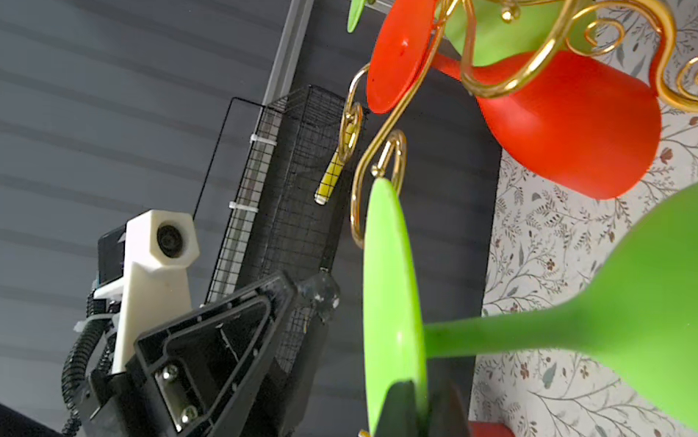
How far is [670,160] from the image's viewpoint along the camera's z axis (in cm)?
44.8

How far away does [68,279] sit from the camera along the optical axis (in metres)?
0.673

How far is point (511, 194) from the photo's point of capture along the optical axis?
73.8 cm

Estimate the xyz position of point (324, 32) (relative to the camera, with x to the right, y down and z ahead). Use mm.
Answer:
(-38, -276, 763)

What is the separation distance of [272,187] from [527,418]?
0.430m

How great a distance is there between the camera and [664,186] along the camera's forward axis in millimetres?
452

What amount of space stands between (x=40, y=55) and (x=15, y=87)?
46 mm

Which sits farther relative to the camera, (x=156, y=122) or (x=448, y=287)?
(x=448, y=287)

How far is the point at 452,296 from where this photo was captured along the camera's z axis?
2.634ft

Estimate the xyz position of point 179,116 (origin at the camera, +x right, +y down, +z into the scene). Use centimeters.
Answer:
(-22.6, -13.5, 70.8)

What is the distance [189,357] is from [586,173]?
0.766ft

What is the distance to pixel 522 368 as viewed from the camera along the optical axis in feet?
2.108

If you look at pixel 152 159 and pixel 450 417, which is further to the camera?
pixel 152 159

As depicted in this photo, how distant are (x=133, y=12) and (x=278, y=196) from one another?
1.000 ft

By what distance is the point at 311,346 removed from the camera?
10.90 inches

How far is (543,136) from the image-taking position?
271mm

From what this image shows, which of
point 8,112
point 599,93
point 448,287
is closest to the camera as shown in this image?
point 599,93

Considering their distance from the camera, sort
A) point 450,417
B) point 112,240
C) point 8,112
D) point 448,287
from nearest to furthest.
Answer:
point 450,417 < point 112,240 < point 8,112 < point 448,287

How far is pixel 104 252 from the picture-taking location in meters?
0.323

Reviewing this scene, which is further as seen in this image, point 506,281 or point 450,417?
point 506,281

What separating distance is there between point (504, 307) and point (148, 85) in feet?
1.862

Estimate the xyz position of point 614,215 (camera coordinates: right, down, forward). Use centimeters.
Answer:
(29.5, -0.2, 51.5)

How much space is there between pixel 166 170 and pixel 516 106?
0.546 m
